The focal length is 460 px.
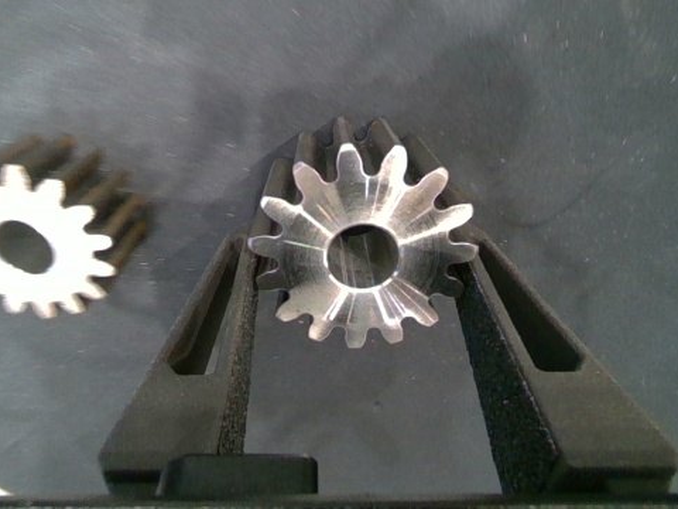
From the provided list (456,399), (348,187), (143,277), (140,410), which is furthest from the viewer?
(456,399)

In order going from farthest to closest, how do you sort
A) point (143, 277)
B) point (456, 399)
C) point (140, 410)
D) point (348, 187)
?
1. point (456, 399)
2. point (143, 277)
3. point (348, 187)
4. point (140, 410)

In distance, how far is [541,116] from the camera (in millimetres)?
121

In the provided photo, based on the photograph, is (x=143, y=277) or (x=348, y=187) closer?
(x=348, y=187)

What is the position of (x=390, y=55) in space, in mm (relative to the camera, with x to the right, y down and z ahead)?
(12, -48, 111)

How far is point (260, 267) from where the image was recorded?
0.348 feet

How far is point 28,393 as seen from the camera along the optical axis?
0.525 feet

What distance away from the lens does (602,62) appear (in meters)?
0.115

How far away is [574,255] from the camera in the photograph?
14.3 centimetres

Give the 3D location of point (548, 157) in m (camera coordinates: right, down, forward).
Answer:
(0.056, -0.026, 0.127)

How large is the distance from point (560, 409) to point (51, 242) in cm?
11.0

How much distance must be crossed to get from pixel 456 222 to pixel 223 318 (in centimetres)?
5.3

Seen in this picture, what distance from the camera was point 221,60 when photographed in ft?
0.356

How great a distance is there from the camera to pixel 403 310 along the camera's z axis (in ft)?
0.349

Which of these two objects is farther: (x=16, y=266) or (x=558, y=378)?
(x=16, y=266)

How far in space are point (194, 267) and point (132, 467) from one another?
0.082 m

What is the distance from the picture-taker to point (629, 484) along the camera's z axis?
0.066 meters

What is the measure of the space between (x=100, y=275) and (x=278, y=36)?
7.3cm

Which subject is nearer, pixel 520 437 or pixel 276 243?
pixel 520 437

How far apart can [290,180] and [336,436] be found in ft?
0.377

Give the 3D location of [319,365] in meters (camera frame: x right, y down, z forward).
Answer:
(-0.007, 0.039, 0.161)

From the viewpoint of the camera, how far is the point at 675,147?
5.02 inches
